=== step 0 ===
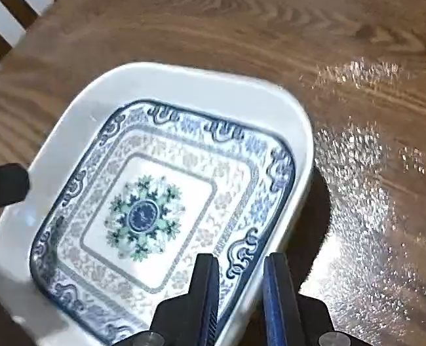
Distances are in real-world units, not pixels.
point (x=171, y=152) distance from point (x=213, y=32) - 4.3 in.
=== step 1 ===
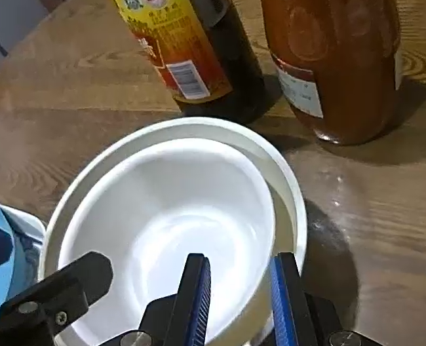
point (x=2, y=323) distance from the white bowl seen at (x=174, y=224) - 5.6 in.
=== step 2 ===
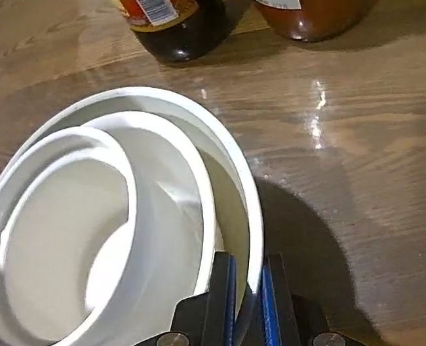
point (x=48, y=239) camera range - 6.6 in.
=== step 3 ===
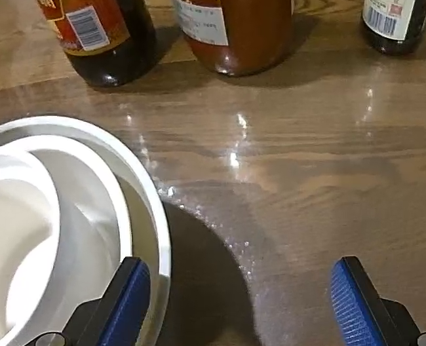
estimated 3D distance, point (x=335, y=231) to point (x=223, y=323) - 2.9 in.
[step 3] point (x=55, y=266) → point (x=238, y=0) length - 6.2 in.
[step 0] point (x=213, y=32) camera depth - 10.3 in.
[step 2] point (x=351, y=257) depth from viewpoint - 7.0 in.
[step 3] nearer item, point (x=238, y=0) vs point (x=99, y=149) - Point (x=99, y=149).
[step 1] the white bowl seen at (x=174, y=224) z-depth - 9.5 in.
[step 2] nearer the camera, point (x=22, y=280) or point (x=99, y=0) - Point (x=22, y=280).
